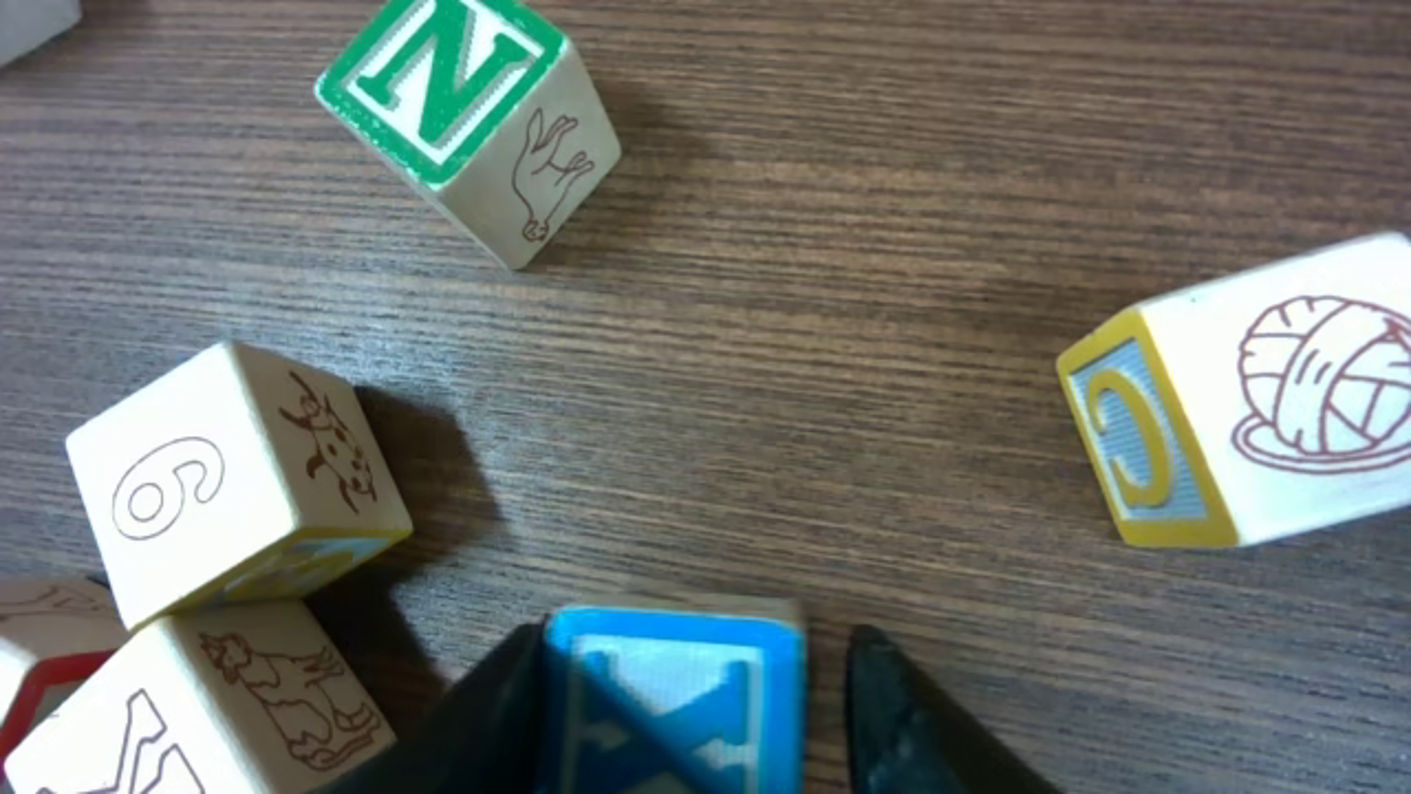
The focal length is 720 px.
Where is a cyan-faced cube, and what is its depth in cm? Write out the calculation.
Location: (1237, 387)
Edges: (1226, 278), (1292, 532)
Apparent span = sqrt((1292 - 1226)**2 + (532 - 278)**2) = 262 px
Real span ~ 3.0 cm
Distance from the camera = focal length * real span / apparent span = 720 * 3.0 / 262 = 8.2 cm
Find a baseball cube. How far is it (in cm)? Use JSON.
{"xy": [237, 488], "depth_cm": 9.5}
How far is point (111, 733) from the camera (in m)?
0.091
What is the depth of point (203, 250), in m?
0.142
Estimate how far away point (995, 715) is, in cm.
10.6
